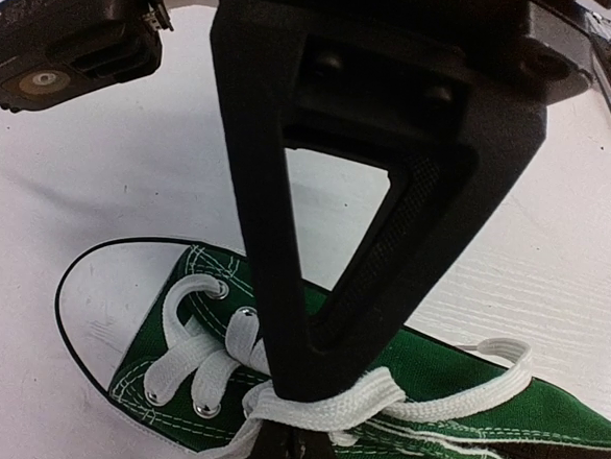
Operator: Tell me the distance from the viewpoint to the spot at pixel (x=144, y=247). [cm] A rough figure will do.
Robot: The depth is 14 centimeters.
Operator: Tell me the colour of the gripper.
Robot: The gripper is black.
Operator: Let me know the depth of the green sneaker at (x=556, y=421). [cm] A rough figure will do.
Robot: It's roughly 9 centimeters from the lens.
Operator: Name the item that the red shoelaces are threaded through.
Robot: A shoe, but its laces are white.
Operator: Which of the spot at pixel (x=124, y=103) and the spot at pixel (x=44, y=324) is at the front, depth-wise?
Robot: Pretty sure it's the spot at pixel (x=44, y=324).
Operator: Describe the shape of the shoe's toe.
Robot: The toe of the shoe is rounded.
